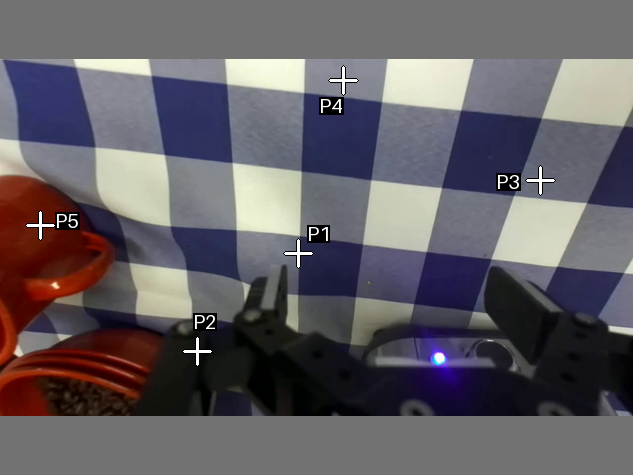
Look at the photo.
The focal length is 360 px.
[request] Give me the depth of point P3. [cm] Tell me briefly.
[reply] Along the camera's viewing axis, point P3 is 19.3 cm out.
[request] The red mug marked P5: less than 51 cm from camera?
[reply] Yep.
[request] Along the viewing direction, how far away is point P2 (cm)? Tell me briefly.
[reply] Seen from the camera, point P2 lies at a depth of 9.8 cm.
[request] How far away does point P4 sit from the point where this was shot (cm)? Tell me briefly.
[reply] From the lens, point P4 is about 17.9 cm away.
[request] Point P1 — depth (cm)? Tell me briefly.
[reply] Relative to the camera, point P1 sits at a depth of 23.2 cm.
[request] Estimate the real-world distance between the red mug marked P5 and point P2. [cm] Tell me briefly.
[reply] The 3D distance between the red mug marked P5 and point P2 comes to 16.8 cm.
